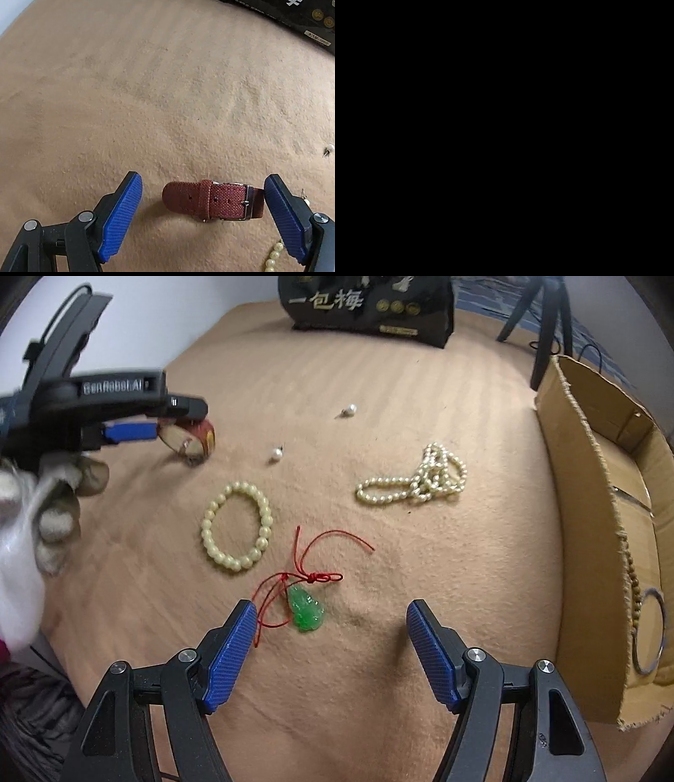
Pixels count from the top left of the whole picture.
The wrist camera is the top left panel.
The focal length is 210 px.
Kindly provide the distance between point column 327, row 198 and the metal buckle located at column 249, row 203. Use centimeters. Round it.
12
Estimate how far from the lens point column 134, row 113 is. Use centimeters. Round it.
17
Depth check: which is nearer the camera, the metal buckle located at column 249, row 203 or point column 272, row 61?
metal buckle located at column 249, row 203
How far back from the lens is point column 152, row 142? Use centimeters. Round it.
16
the depth at point column 66, row 153? Use centimeters. Round it.
15
